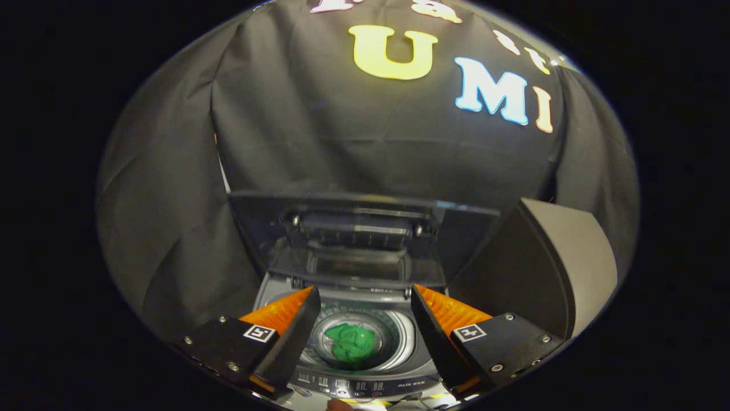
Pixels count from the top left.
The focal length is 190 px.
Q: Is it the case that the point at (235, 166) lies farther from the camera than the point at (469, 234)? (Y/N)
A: Y
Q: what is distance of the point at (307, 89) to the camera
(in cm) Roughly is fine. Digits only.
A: 45
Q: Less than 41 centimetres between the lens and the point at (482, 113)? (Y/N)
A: N
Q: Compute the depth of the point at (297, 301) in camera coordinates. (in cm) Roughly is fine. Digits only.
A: 12
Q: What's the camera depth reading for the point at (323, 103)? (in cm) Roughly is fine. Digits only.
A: 50
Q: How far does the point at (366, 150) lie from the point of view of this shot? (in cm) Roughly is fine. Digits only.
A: 65
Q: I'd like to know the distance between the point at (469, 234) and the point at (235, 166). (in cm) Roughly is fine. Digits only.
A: 70
